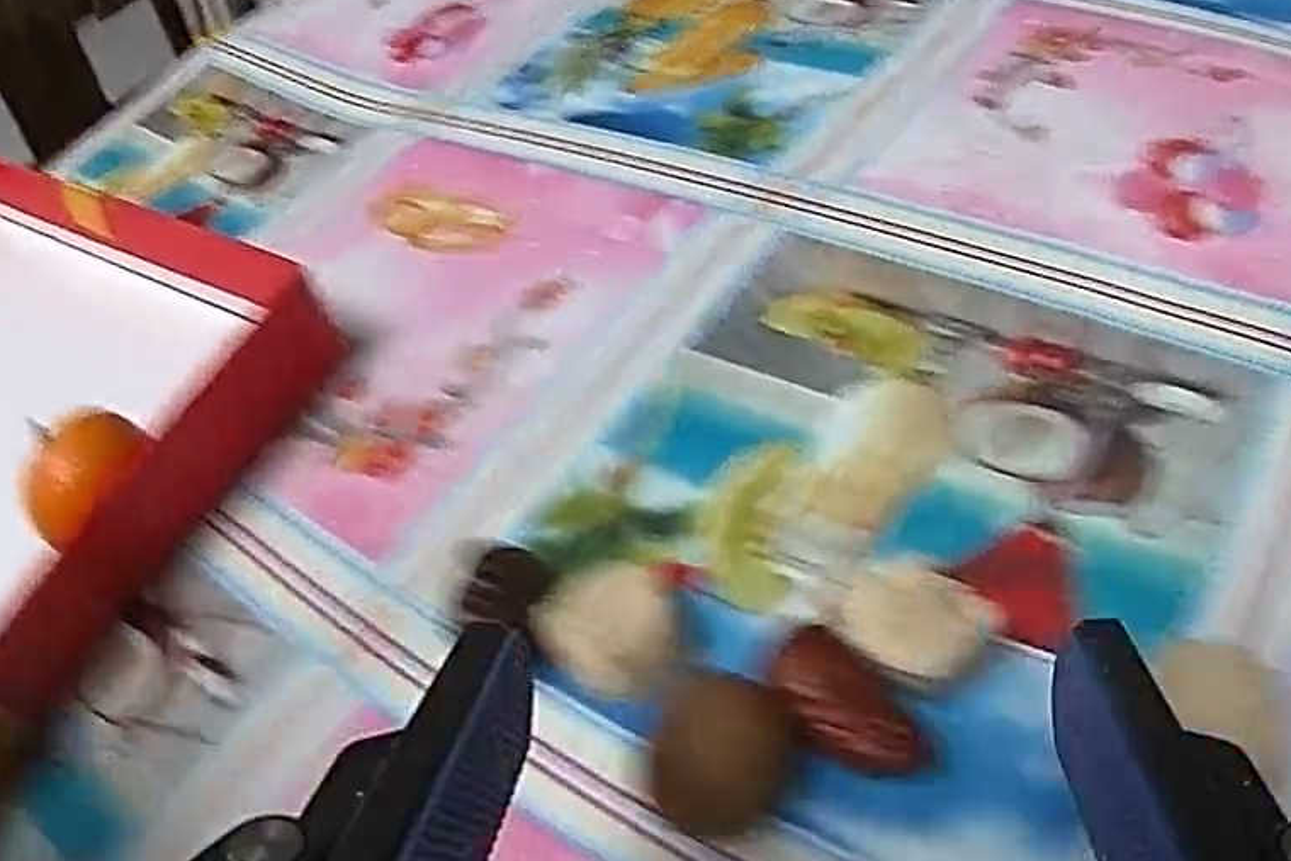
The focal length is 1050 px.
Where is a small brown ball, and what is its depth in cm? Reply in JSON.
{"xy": [727, 742], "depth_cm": 14.7}
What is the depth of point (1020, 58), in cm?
31.1
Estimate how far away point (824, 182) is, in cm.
27.4
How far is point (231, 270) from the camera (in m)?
0.247
